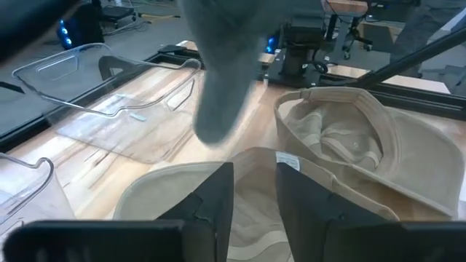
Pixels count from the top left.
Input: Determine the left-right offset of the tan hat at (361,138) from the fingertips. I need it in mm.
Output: 206 right
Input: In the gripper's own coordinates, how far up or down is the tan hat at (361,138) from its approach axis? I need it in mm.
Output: 90 down
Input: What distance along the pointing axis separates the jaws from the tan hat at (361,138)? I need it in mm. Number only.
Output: 280
